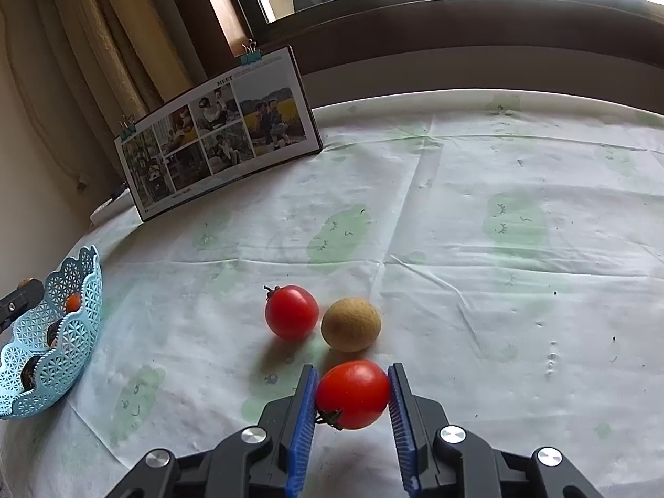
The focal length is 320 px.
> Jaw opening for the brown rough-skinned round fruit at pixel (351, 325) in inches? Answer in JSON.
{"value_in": 1.1}
